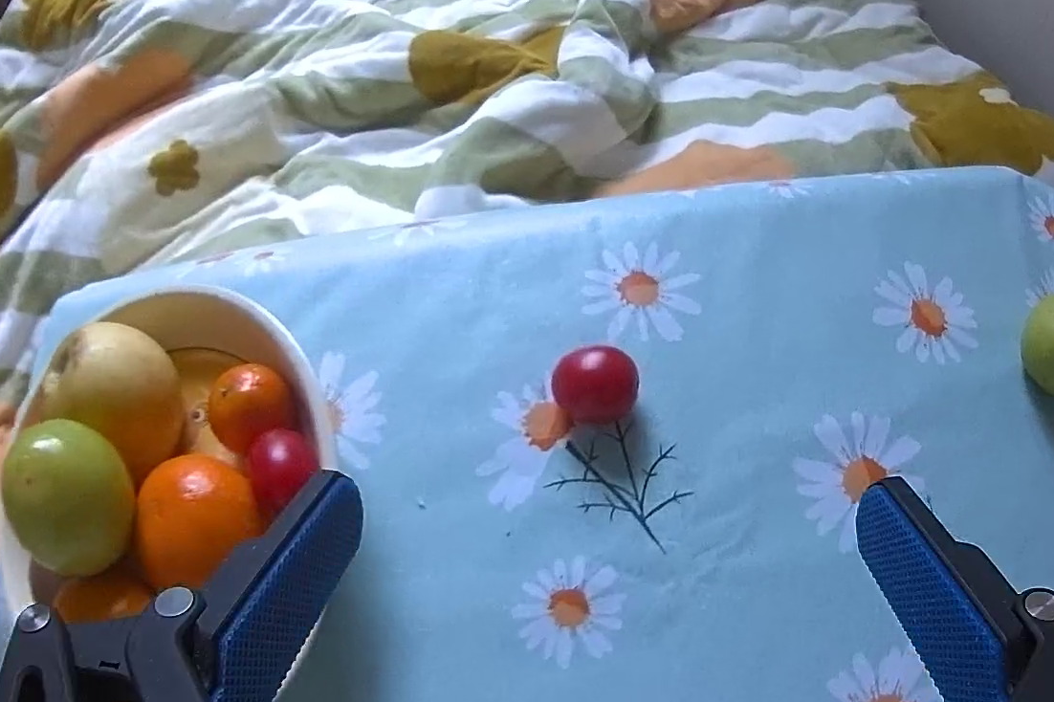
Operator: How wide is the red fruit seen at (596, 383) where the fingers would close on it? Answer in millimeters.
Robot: Something like 33 millimeters.
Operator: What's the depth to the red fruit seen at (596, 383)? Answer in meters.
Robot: Depth: 0.216 meters.
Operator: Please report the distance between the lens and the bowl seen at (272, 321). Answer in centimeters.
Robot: Approximately 20.7 centimeters.
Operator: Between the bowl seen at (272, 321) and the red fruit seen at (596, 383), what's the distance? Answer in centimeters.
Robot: Roughly 13.2 centimeters.
